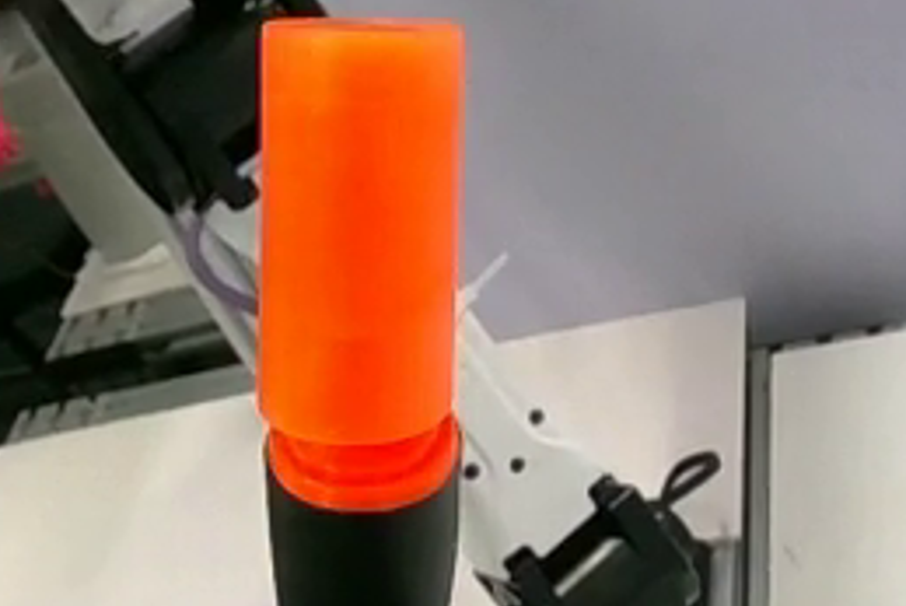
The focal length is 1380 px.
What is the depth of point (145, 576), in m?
0.91
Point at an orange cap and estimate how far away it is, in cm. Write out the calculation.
Position in the image: (362, 99)
Opposite edges: (358, 509), (364, 26)
Span in the image = √((364 − 358)² + (509 − 26)²) = 483 px
Actual span ≈ 3.8 cm
Distance from the camera = focal length × actual span / span in the image = 1380 × 3.8 / 483 = 10.9 cm
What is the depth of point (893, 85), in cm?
73.4
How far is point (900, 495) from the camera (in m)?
0.71
